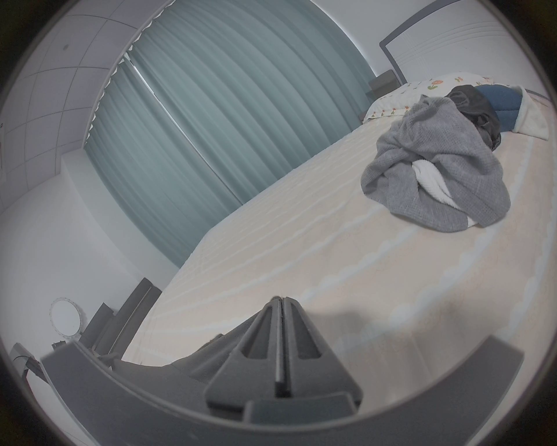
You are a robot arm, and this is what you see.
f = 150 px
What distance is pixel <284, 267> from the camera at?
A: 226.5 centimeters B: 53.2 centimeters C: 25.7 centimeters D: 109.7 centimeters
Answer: C
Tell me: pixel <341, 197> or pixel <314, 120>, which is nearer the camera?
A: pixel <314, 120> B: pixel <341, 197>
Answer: B
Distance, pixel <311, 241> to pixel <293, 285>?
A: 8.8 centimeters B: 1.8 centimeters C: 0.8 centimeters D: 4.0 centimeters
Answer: A
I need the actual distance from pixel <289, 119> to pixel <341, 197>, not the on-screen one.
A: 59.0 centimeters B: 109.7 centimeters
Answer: B
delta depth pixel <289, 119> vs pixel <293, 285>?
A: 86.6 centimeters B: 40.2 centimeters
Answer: A
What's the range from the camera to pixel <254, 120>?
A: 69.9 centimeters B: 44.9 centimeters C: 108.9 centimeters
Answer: C
